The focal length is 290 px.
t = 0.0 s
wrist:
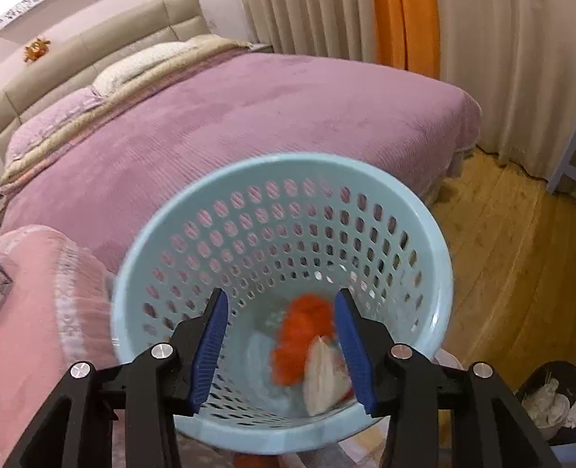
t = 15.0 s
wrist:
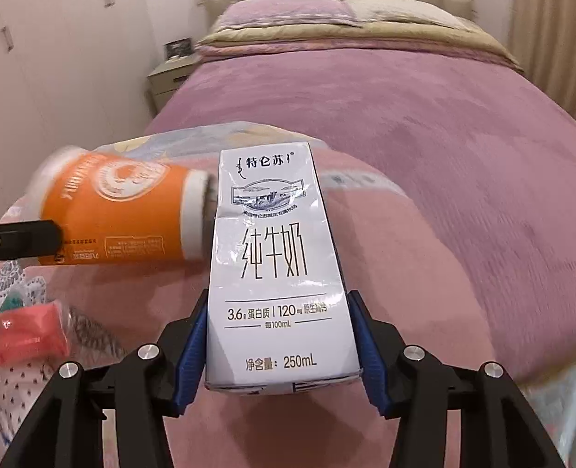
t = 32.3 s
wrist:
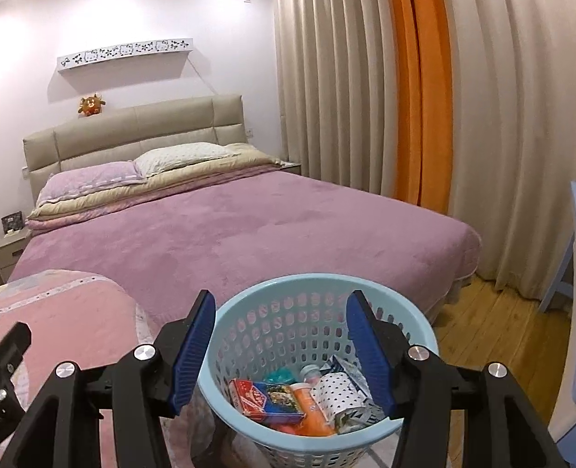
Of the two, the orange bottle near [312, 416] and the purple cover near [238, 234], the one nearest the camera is the orange bottle.
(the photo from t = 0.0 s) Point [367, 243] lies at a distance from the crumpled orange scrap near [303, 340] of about 13.8cm.
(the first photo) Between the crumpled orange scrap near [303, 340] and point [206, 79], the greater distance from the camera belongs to point [206, 79].
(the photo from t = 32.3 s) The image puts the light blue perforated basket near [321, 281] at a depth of 40.5cm.
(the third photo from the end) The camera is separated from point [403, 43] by 124.6cm.
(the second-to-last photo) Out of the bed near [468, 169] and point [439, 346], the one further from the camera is the bed near [468, 169].
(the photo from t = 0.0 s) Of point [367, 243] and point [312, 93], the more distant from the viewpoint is point [312, 93].
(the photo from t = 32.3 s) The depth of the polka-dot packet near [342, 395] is 31.6cm.
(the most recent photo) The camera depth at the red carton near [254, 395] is 30.3cm.
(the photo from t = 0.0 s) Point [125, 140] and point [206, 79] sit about 58.0cm from each other.
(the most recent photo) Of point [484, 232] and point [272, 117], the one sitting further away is point [272, 117].
